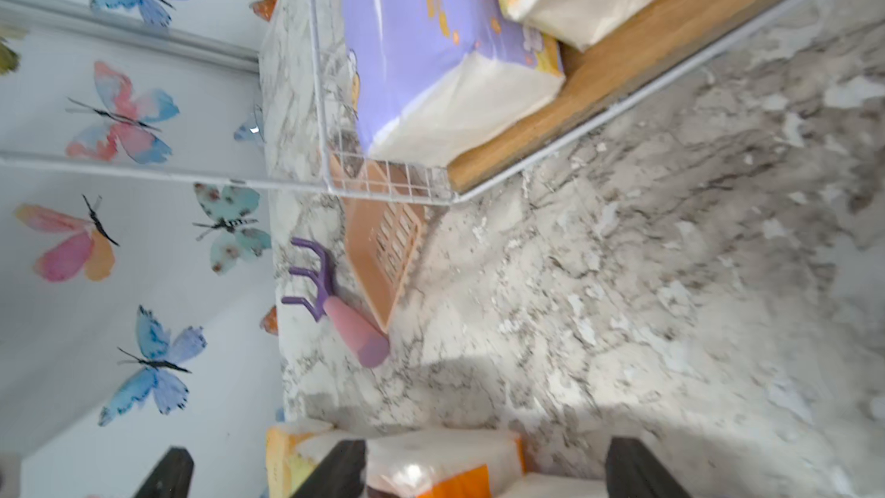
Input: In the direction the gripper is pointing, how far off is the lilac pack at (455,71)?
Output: Close to 8.6 centimetres.
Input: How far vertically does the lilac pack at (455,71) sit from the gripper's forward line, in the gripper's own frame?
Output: Should be 7.4 centimetres up.
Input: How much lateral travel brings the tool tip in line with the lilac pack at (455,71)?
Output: My estimate is 0.8 centimetres to the left.
